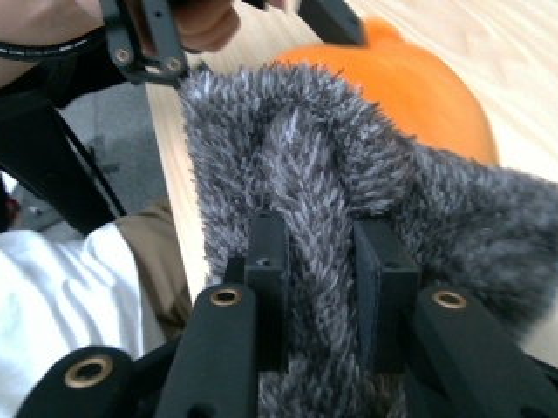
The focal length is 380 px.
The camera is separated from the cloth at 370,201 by 8.8 cm.
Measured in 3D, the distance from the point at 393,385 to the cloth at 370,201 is 4.2 cm.
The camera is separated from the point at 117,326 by 30.4 cm.
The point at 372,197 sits 8.7 cm from the camera.
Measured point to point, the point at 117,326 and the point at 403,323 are 28.7 cm apart.
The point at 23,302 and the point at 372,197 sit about 31.7 cm from each other.
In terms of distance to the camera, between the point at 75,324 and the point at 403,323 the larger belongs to the point at 75,324.
